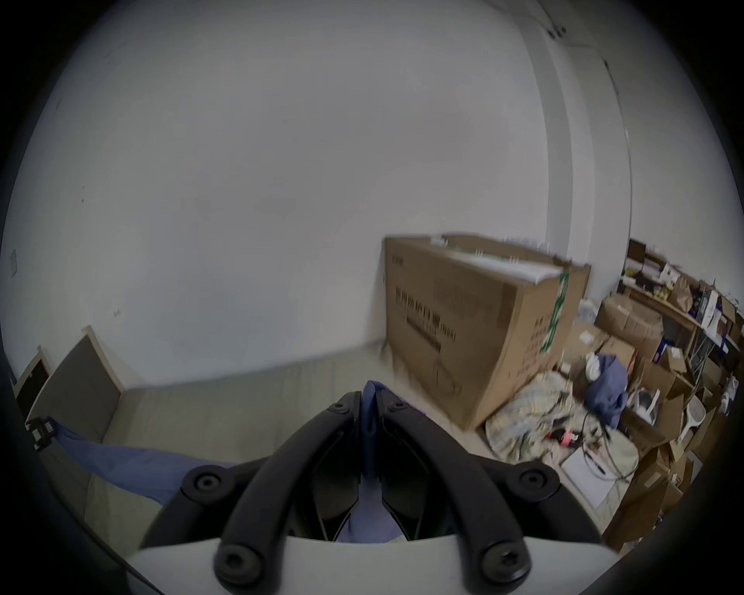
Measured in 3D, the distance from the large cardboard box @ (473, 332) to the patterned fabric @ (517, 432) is three hundred forty-five millimetres.
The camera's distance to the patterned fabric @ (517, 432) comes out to four hundred sixty-two millimetres.
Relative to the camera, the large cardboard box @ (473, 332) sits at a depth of four hundred ninety millimetres.
